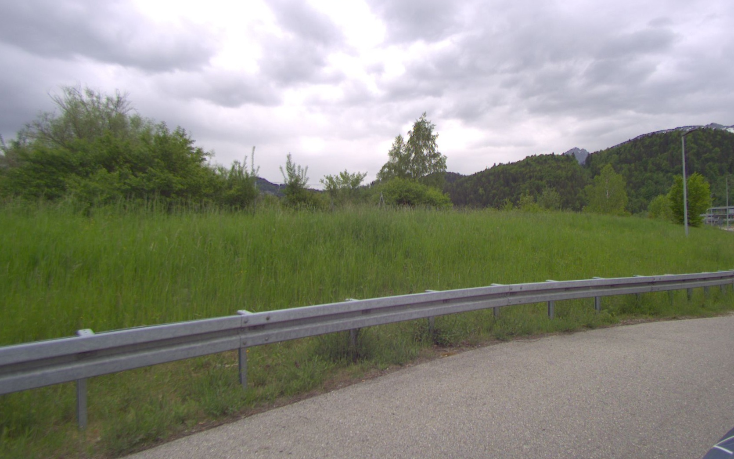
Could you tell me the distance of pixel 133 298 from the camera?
596 centimetres

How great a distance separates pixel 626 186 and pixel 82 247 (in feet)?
213

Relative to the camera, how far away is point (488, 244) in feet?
37.3

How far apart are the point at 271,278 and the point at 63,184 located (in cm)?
791

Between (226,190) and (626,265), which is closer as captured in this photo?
(626,265)

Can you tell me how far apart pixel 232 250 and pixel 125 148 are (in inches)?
286

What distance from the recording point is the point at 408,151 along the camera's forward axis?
145ft

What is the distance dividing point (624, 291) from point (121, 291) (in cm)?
820

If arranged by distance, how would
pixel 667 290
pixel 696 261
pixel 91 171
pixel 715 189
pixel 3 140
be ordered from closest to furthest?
1. pixel 667 290
2. pixel 91 171
3. pixel 3 140
4. pixel 696 261
5. pixel 715 189

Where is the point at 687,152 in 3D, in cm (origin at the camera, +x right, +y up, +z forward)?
(1782, 412, 2377)

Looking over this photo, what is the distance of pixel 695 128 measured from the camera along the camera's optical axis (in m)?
23.4

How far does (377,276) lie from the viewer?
28.5 feet

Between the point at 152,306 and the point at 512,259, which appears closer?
the point at 152,306

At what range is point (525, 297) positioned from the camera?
649 centimetres

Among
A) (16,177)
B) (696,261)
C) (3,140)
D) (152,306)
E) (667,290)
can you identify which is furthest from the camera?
(696,261)

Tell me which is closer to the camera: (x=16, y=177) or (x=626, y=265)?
(x=16, y=177)

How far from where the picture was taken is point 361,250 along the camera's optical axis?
846cm

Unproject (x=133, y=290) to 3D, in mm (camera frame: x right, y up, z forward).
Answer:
(-3310, -831, 6272)

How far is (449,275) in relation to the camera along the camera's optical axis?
9.29m

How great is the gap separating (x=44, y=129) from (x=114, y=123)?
6.10 ft

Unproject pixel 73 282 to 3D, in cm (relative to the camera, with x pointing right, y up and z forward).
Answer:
(-390, -68, 589)

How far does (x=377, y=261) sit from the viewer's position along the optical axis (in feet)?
28.8

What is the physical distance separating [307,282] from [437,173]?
38.0 meters
